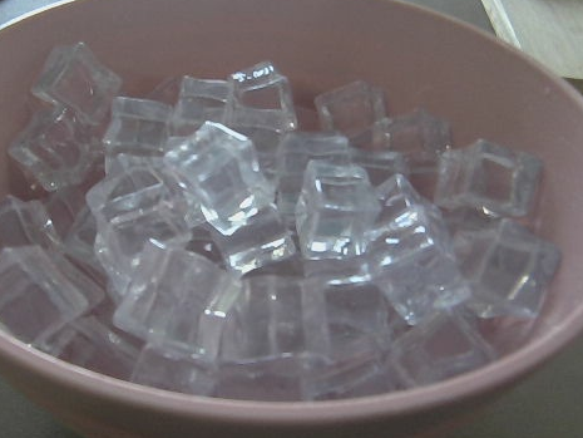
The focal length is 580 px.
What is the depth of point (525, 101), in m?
0.190
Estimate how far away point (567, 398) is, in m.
0.207
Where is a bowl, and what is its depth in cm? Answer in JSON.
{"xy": [329, 35], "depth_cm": 24.0}
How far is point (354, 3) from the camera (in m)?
0.230
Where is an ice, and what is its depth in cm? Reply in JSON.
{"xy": [493, 178], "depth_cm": 18.6}
